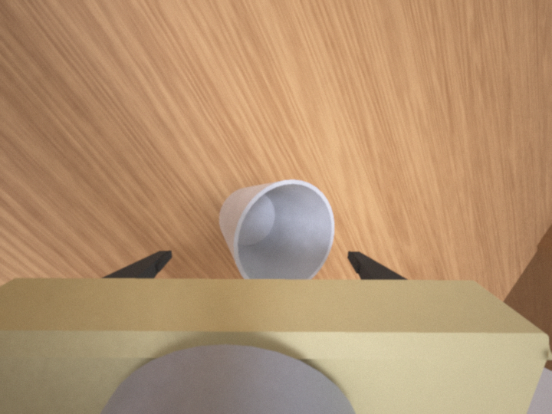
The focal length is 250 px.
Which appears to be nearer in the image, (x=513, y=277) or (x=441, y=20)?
(x=441, y=20)

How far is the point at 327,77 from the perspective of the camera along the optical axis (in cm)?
28.1

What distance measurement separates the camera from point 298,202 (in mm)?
233

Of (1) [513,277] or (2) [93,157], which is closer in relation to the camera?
(2) [93,157]

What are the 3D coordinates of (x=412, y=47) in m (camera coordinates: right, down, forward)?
(0.184, -0.213, 0.339)

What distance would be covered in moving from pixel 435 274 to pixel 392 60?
37.5 centimetres

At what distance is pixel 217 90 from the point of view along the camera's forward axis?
227 millimetres

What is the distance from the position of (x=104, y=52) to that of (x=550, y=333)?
1370 millimetres

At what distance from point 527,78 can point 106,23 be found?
0.727 metres

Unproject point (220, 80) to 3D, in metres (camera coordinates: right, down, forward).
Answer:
(-0.050, -0.113, 0.227)

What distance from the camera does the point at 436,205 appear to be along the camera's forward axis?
43.1cm

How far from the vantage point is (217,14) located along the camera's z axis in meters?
0.216

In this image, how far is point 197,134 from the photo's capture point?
0.738 feet

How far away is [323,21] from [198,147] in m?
0.191

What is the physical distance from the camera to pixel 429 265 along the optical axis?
1.488 feet

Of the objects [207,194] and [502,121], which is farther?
[502,121]

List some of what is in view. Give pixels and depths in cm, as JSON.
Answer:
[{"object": "cup", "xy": [278, 230], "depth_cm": 26.6}]

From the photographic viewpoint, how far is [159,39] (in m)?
0.199
